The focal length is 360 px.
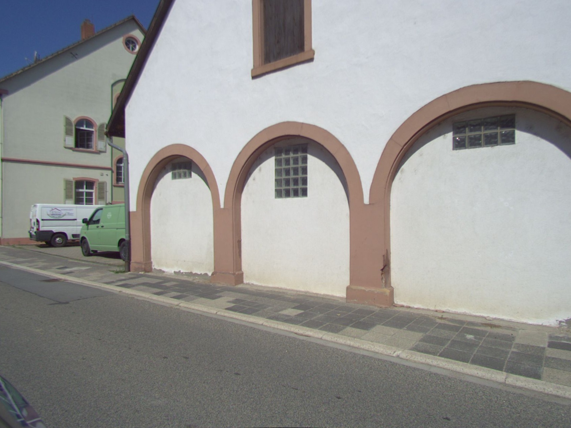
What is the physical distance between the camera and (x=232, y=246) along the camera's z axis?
25.1 feet

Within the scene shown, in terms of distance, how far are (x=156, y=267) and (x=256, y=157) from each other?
437 cm

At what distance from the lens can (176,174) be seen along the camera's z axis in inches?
360

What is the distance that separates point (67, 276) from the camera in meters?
9.72

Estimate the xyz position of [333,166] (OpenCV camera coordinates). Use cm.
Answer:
(88, -85, 650)

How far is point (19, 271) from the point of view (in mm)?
10893

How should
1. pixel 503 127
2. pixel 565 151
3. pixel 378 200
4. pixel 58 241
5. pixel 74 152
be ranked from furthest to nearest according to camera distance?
pixel 74 152 → pixel 58 241 → pixel 378 200 → pixel 503 127 → pixel 565 151

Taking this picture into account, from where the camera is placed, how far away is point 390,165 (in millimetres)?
5686

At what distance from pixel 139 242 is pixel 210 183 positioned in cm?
314

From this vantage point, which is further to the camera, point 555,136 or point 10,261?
point 10,261

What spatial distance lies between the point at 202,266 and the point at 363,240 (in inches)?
166

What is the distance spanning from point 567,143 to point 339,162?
10.7ft

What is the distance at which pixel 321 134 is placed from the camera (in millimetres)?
6404

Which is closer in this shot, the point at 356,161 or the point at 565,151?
the point at 565,151

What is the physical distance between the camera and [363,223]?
597 cm

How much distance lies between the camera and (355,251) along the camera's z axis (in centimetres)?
602

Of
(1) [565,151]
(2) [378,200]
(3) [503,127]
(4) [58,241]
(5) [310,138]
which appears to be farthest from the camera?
(4) [58,241]

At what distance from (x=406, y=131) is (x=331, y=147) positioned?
133 centimetres

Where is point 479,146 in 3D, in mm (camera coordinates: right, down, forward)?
(2806, -952, 5123)

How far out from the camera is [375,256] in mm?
5804

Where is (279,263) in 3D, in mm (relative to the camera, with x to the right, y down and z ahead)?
(-122, 979, 7181)

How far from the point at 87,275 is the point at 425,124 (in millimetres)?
9087

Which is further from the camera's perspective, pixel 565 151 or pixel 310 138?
pixel 310 138
